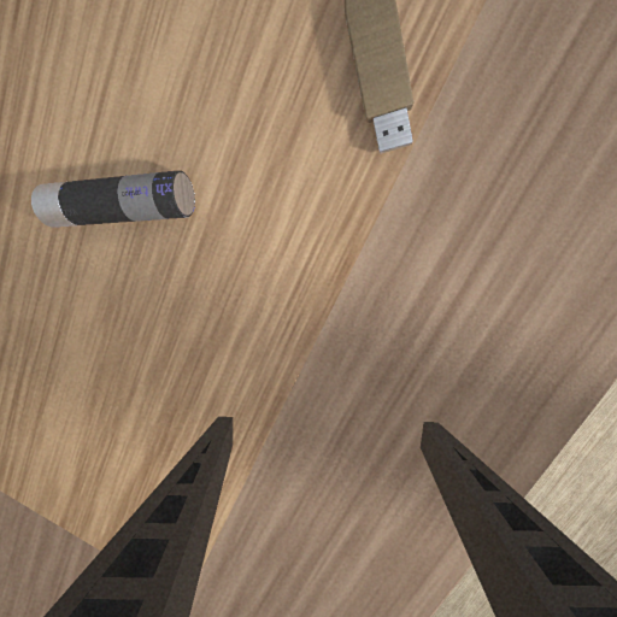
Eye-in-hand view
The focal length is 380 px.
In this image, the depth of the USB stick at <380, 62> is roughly 13.3 centimeters.
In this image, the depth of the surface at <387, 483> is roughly 17.4 centimeters.
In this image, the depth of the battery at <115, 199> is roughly 15.0 centimeters.
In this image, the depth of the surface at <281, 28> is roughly 14.3 centimeters.
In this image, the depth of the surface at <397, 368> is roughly 16.2 centimeters.
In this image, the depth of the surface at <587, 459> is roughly 105.6 centimeters.
